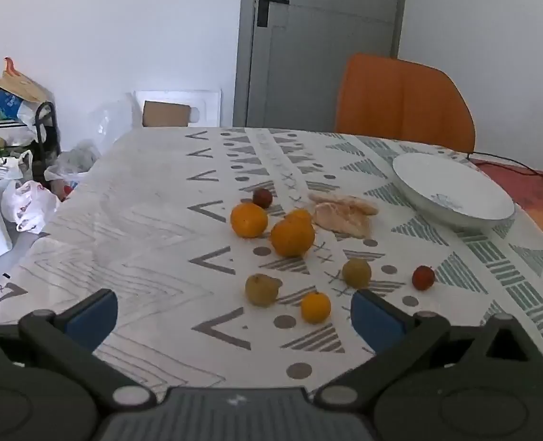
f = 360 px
**Question:** I'm trying to tell which is farther from the camera, the spot at pixel 198,197 or the spot at pixel 58,126.
**Answer:** spot at pixel 58,126

**Question:** I'm trying to tell which is farther from the camera, the spot at pixel 7,208 or the spot at pixel 251,8.
**Answer:** spot at pixel 251,8

**Question:** I'm trying to tell which is farther from the camera, the spot at pixel 95,54 or the spot at pixel 51,238.
**Answer:** spot at pixel 95,54

**Question:** Is the spot at pixel 122,1 less than 80 centimetres away from where the picture was taken? Write 1 for yes and 0 for no.
**Answer:** 0

**Question:** Based on this photo, what's the distance between the spot at pixel 251,8 and the spot at pixel 198,197? Give it in centimetres. Leave out the unit.
**Answer:** 152

**Question:** Estimate, in the real 3D scene, the distance from the spot at pixel 7,208 to the spot at pixel 122,1. Give it in centimetres. Leave out the unit.
**Answer:** 117

